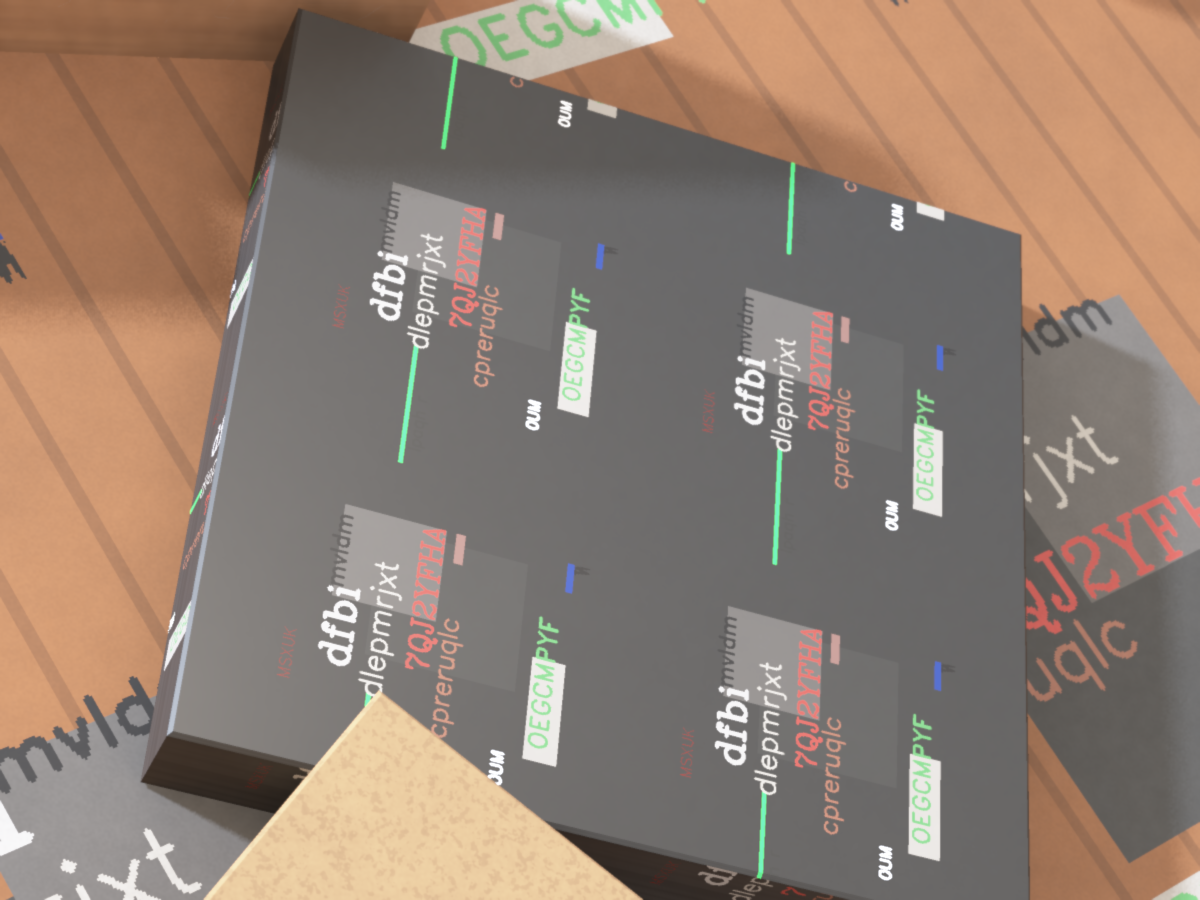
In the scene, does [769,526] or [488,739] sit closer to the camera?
[488,739]

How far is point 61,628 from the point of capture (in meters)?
0.524

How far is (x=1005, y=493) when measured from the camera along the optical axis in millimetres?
597

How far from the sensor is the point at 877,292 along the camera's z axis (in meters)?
0.614

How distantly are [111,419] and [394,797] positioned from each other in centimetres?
12.3

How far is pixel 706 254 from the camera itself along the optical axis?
601 mm

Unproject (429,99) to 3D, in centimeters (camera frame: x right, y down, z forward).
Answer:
(-3.6, -7.4, 59.5)

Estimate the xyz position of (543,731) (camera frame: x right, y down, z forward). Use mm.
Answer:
(-11, 53, 526)

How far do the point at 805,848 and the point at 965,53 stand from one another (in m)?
0.243

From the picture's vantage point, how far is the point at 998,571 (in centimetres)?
58.6

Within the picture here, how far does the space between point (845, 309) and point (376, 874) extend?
0.201m

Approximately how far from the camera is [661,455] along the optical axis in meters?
0.569

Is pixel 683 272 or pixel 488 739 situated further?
pixel 683 272

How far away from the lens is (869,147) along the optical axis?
667 mm

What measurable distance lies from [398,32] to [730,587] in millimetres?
149

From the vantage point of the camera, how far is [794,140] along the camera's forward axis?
2.161ft

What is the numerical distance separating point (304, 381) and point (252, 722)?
7.5cm

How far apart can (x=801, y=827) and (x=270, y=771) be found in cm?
10.3

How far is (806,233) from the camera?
615 millimetres

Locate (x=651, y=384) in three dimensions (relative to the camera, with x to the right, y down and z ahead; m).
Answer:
(0.011, -0.013, 0.577)

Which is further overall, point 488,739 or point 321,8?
point 321,8
